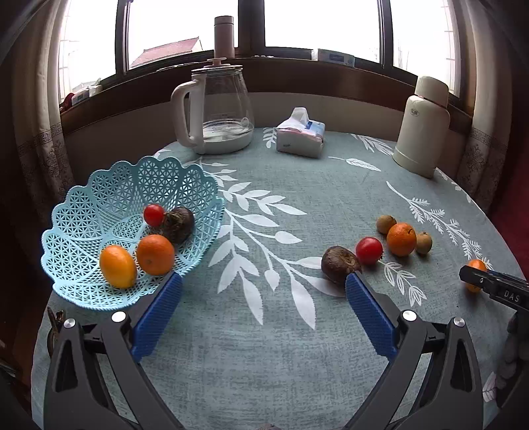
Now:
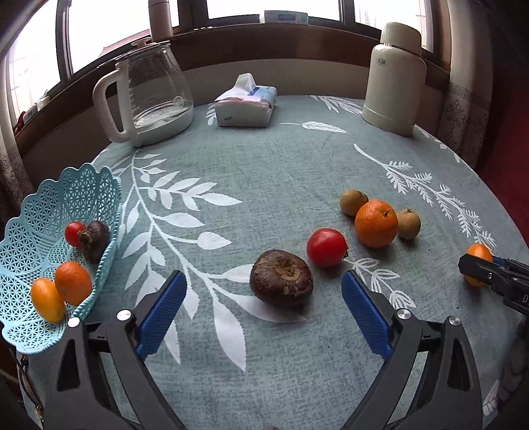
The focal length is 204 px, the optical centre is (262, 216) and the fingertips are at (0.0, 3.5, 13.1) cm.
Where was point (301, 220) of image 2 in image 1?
[349, 232]
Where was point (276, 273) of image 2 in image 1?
[341, 259]
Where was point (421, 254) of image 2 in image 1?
[431, 265]
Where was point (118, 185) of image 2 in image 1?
[211, 182]
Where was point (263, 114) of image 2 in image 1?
[317, 148]
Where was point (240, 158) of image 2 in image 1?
[302, 181]
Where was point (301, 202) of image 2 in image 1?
[349, 220]
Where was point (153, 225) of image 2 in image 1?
[234, 221]
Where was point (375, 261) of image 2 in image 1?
[399, 265]
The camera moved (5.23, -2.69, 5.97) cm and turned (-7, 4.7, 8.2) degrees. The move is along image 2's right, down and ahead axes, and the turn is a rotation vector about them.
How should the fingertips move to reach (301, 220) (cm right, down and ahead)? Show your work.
Match in image 1: (349, 232)
Lens distortion: too large to triangulate
Depth by eye ≈ 18.1 cm
Right of the camera = (x − centre x) × depth ÷ focal length = (301 − 262) × 18.1 ÷ 204 = 3.5 cm
Down from the camera = (y − centre y) × depth ÷ focal length = (220 − 216) × 18.1 ÷ 204 = 0.4 cm
Offset = (right, down, depth) − fingertips = (3.5, 0.4, 18.1) − (0.0, 3.5, 13.1) = (3.5, -3.1, 5.0) cm
Is that point where the fingertips would close? no
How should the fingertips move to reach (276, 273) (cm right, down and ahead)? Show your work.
Match in image 1: (341, 259)
Lens distortion: small
Corrected for the turn = (341, 259) rotated by (7, -4.7, -8.2) degrees = (325, 223)
Parallax in y = 223 − 273 = -50 px
Pixels from centre = 223 − 216 = 7 px
Depth = (focal length × move down − pixels from centre × move ahead) ÷ parallax = (204 × (-2.69) − 7 × 5.97) ÷ (-50) = (-548.76 − 41.79) ÷ (-50) = -590.55 ÷ (-50) = 11.8 cm
Right of the camera = (x − centre x) × depth ÷ focal length = (276 − 262) × 11.8 ÷ 204 = 0.8 cm
Down from the camera = (y − centre y) × depth ÷ focal length = (273 − 216) × 11.8 ÷ 204 = 3.3 cm
Offset = (right, down, depth) − fingertips = (0.8, 3.3, 11.8) − (0.0, 3.5, 13.1) = (0.8, -0.2, -1.3) cm
Is that point where the fingertips would close? yes
